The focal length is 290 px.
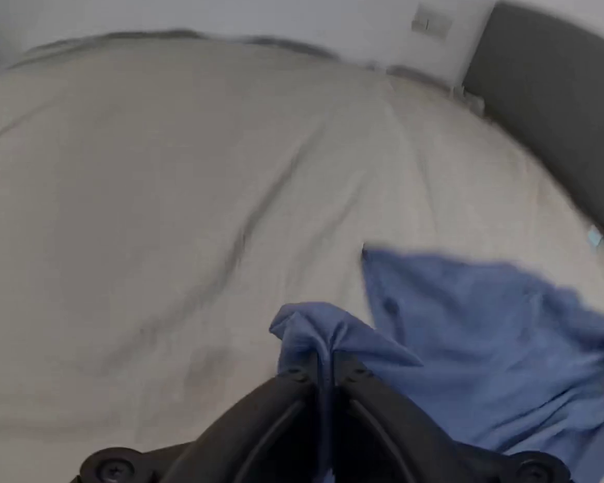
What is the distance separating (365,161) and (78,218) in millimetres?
425

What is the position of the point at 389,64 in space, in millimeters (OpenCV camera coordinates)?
(357, -743, 1051)

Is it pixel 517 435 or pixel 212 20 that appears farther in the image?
pixel 212 20

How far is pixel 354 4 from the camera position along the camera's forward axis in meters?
0.853

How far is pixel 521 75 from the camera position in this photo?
745mm

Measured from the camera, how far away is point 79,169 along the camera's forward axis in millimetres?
322

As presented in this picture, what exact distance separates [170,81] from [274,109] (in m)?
0.264

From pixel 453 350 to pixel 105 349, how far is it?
1.016 ft

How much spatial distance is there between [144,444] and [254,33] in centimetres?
119.3

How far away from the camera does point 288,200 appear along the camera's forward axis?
14.34 inches

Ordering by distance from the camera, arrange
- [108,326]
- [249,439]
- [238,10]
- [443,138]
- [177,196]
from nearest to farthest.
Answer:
[249,439], [108,326], [177,196], [443,138], [238,10]

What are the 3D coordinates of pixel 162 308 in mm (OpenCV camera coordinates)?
(-122, 59, 237)

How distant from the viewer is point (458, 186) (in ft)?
1.627

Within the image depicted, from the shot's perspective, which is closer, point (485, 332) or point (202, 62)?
point (485, 332)

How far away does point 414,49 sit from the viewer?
99.8 cm

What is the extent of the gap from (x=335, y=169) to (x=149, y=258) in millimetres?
289

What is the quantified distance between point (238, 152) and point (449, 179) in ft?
1.258

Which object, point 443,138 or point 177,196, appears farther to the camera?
point 443,138

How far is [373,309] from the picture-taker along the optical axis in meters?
0.279

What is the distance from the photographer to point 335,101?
2.097ft

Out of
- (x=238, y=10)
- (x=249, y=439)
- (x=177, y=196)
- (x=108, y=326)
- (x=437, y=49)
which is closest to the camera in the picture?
(x=249, y=439)

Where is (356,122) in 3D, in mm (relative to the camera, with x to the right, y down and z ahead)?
(112, -251, 578)

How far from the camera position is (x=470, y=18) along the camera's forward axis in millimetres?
869
